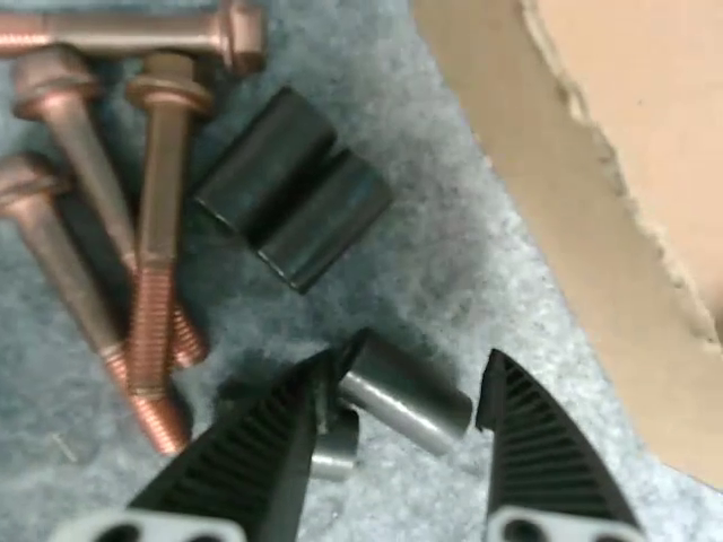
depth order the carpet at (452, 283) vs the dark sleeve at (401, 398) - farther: the carpet
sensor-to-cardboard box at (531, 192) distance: 13.2 centimetres
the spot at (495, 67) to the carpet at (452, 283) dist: 5.6 centimetres
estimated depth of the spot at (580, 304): 14.1 centimetres
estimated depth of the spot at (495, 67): 11.6 centimetres
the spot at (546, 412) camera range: 10.0 centimetres
